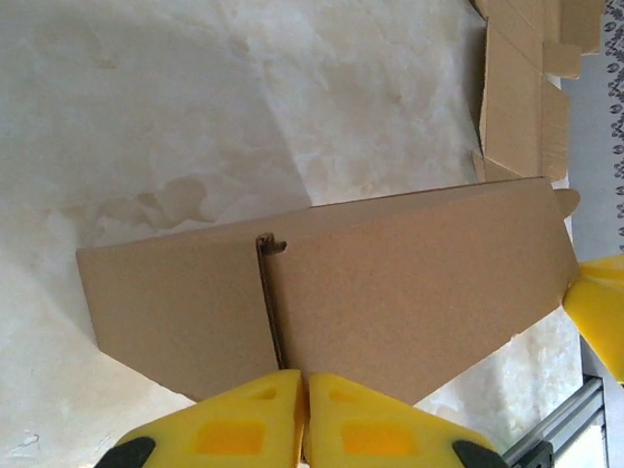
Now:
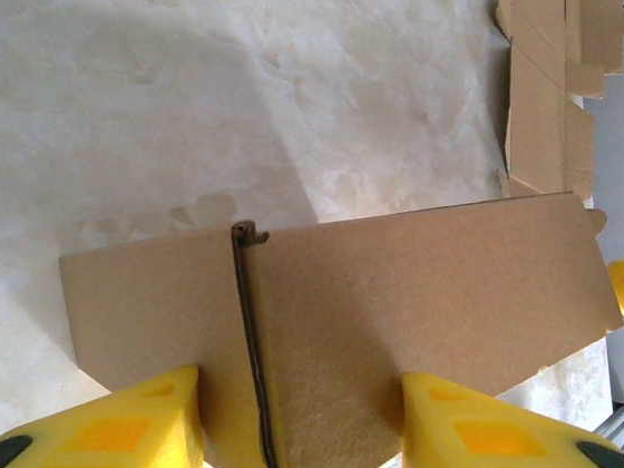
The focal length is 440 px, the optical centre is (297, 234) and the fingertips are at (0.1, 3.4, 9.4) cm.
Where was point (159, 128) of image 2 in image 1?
[124, 113]
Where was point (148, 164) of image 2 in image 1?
[114, 150]
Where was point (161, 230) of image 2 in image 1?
[128, 215]
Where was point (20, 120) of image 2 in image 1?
out of view
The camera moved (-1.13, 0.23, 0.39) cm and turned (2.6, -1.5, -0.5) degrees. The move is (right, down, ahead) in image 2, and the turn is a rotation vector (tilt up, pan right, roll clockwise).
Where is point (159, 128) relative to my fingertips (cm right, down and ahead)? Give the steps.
Same point in image 1: (124, 113)
Lens distortion: small
Without the rotation = (124, 113) rotated by (-2.6, 1.5, 0.5) degrees = (140, 134)
Shift in x = 140 - 159 = -19 px
Pixels from centre = 140 - 297 = -157 px
Depth = (focal length × move right - pixels from centre × move ahead) / shift = (440 × (-1.13) - (-157) × 0.39) / (-19) = (-497.2 - (-61.23)) / (-19) = -435.97 / (-19) = 22.9 cm
Right of the camera = (x - centre x) × depth / focal length = (159 - 297) × 22.9 / 440 = -7.2 cm
Down from the camera = (y - centre y) × depth / focal length = (128 - 234) × 22.9 / 440 = -5.5 cm
From the fingertips = (right, down, depth) - fingertips = (-7.2, -5.5, 22.9) - (0.1, 3.4, 9.4) = (-7.3, -8.9, 13.5) cm
Between the fingers? no
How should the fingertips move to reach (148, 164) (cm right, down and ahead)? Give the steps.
Same point in image 1: (114, 150)
Lens distortion: small
Without the rotation = (114, 150) rotated by (-2.6, 1.5, 0.5) degrees = (129, 170)
Shift in x = 129 - 148 = -19 px
Pixels from centre = 129 - 297 = -168 px
Depth = (focal length × move right - pixels from centre × move ahead) / shift = (440 × (-1.13) - (-168) × 0.39) / (-19) = (-497.2 - (-65.52)) / (-19) = -431.68 / (-19) = 22.7 cm
Right of the camera = (x - centre x) × depth / focal length = (148 - 297) × 22.7 / 440 = -7.7 cm
Down from the camera = (y - centre y) × depth / focal length = (164 - 234) × 22.7 / 440 = -3.6 cm
From the fingertips = (right, down, depth) - fingertips = (-7.7, -3.6, 22.7) - (0.1, 3.4, 9.4) = (-7.8, -7.0, 13.3) cm
Between the fingers? no
